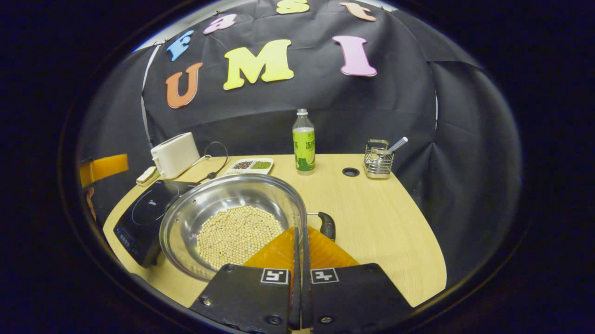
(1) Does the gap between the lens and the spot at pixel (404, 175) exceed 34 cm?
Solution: yes
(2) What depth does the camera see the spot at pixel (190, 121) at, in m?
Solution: 0.65 m
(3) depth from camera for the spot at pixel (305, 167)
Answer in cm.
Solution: 44 cm
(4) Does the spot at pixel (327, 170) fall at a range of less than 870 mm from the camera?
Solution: yes
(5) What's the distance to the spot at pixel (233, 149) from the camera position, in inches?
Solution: 29 in
